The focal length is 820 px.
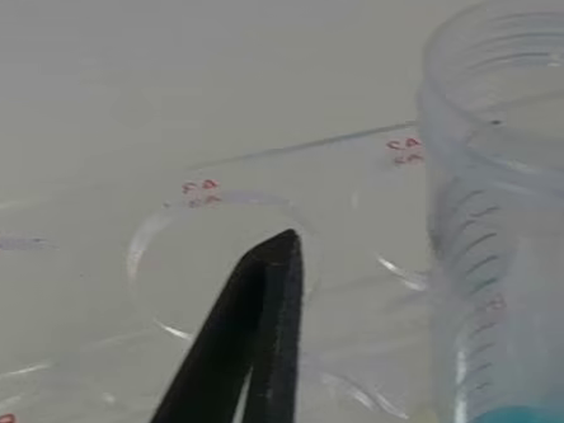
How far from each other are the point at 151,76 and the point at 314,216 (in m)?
0.078

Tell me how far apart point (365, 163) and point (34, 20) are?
12.5 centimetres

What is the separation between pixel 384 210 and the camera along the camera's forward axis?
234 mm

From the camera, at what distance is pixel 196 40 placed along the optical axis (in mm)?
285

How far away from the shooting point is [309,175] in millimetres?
244

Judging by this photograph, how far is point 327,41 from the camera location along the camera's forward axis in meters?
0.283

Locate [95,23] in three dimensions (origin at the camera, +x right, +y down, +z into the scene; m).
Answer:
(-0.060, -0.062, 0.291)

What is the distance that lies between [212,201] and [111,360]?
0.056m

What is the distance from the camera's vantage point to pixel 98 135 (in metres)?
0.257

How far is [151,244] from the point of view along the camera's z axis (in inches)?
9.02

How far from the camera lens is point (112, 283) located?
22.0 cm

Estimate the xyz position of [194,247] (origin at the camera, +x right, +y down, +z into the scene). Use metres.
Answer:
(-0.023, 0.010, 0.228)

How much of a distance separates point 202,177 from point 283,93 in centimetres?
4.3

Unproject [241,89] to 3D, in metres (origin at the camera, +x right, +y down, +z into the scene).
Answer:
(-0.011, -0.038, 0.269)

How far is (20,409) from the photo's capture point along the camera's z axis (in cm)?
19.7

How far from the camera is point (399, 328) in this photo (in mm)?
207
